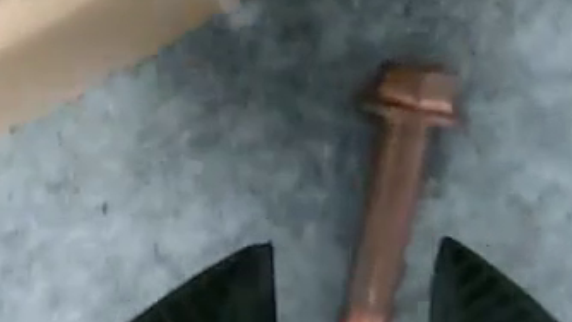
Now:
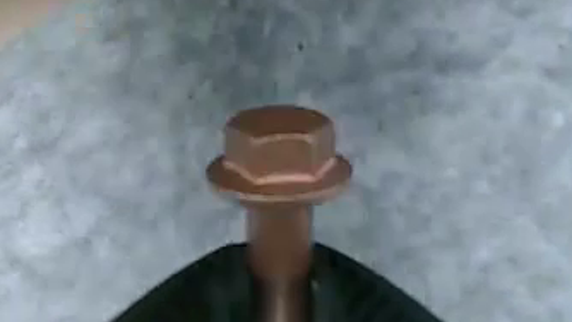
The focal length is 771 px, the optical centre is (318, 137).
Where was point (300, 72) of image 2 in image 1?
[468, 79]
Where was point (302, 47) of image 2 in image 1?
[473, 54]
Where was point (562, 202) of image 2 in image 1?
out of view
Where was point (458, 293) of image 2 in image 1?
out of view
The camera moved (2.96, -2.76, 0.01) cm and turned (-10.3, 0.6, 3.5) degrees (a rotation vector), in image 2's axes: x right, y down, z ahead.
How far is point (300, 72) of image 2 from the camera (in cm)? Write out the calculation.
Match in image 1: (468, 79)
Lens distortion: small
Corrected for the turn = (468, 79) rotated by (10.3, -0.6, -3.5) degrees = (456, -73)
Disparity in x = 456 - 300 = 156 px
Pixels from centre = 456 - 318 = 138 px
Depth = (focal length * move right - pixels from centre * move ahead) / disparity = (771 * 2.96 - 138 * 0.01) / 156 = (2282.16 - 1.38) / 156 = 2280.78 / 156 = 14.6 cm
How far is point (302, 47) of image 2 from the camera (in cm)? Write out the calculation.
Match in image 1: (473, 54)
Lens distortion: small
Corrected for the turn = (473, 54) rotated by (10.3, -0.6, -3.5) degrees = (460, -100)
Disparity in x = 460 - 302 = 158 px
Pixels from centre = 460 - 318 = 142 px
Depth = (focal length * move right - pixels from centre * move ahead) / disparity = (771 * 2.96 - 142 * 0.01) / 158 = (2282.16 - 1.42) / 158 = 2280.74 / 158 = 14.4 cm
